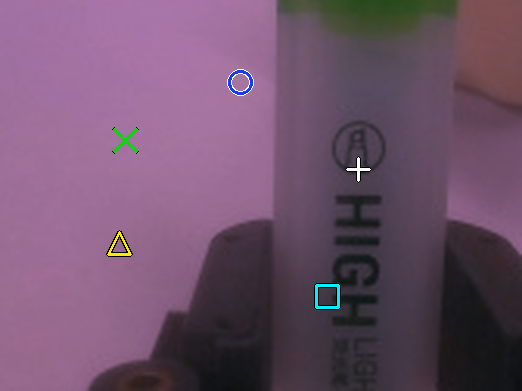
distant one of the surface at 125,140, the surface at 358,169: The surface at 125,140.
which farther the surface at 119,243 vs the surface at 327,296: The surface at 119,243.
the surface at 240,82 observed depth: 25 centimeters.
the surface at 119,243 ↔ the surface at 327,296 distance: 14 centimeters.
